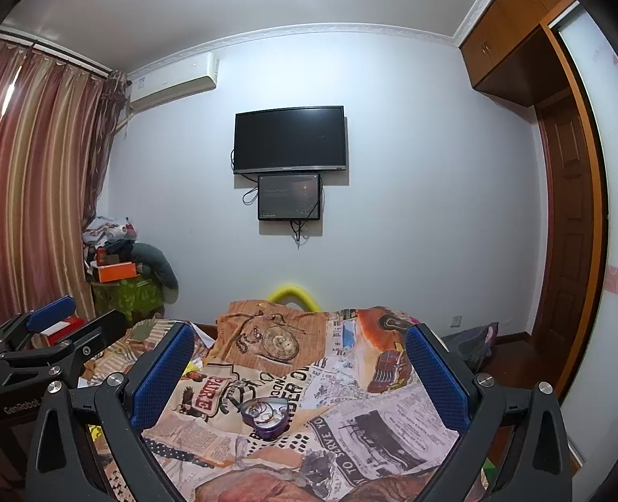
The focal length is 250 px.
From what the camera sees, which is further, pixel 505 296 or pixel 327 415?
pixel 505 296

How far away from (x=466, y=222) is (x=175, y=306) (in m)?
2.26

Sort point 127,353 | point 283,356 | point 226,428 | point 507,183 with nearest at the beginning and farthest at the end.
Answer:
point 226,428 → point 283,356 → point 127,353 → point 507,183

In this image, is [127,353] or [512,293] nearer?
[127,353]

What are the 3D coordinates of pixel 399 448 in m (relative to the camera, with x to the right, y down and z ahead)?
(0.160, 0.332, 0.310)

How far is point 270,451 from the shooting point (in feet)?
1.00

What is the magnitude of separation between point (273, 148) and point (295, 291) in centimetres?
92.4

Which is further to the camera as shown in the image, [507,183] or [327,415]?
[507,183]

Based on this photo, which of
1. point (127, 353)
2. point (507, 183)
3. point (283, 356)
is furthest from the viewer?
point (507, 183)

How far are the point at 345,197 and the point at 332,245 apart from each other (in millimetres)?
315

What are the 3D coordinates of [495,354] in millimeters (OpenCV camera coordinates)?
(1476, 796, 1442)

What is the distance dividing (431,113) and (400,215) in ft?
2.58

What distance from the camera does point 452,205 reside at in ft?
4.86

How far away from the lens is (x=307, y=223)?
1597mm

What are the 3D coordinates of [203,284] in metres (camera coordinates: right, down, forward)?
(-0.771, 0.242, 1.718)

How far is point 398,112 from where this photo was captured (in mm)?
1443

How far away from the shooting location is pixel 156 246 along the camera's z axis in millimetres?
1718

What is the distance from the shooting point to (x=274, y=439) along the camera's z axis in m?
0.37

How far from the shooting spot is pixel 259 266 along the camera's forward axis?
1.66 m

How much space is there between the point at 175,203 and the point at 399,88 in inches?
72.00

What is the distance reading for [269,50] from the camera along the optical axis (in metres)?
1.46

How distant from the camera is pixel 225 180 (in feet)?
5.30

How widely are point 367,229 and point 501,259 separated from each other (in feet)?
3.58
